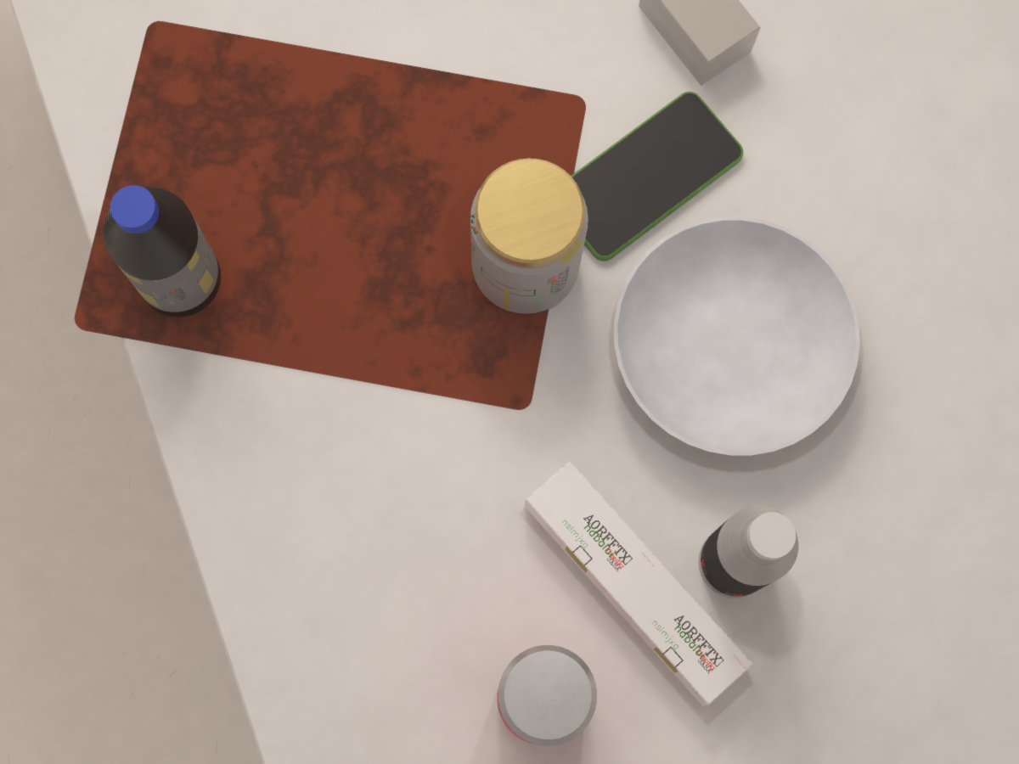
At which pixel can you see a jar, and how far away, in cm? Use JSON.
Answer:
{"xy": [527, 235], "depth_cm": 112.1}

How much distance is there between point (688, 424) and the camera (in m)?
1.208

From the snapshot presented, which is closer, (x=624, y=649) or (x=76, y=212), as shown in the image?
(x=624, y=649)

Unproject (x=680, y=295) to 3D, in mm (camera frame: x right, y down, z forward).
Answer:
(133, -67, 1245)

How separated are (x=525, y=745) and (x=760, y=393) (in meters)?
0.320

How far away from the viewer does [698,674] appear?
1.154 metres

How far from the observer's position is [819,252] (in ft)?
3.987

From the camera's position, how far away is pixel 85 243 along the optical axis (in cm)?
203.7

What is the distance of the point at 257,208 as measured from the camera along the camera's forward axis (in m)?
1.262

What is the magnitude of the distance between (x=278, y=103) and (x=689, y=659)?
1.772 ft

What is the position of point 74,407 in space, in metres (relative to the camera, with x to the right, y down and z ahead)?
(-0.540, 0.032, 1.991)

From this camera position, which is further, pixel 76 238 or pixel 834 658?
pixel 76 238

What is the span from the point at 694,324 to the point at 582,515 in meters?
0.181

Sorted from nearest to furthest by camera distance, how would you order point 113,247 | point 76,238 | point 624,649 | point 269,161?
point 113,247, point 624,649, point 269,161, point 76,238

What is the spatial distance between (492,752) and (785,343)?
382mm

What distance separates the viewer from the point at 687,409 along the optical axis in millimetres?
1221

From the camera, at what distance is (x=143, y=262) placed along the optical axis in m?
1.118

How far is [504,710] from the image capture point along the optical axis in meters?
1.064
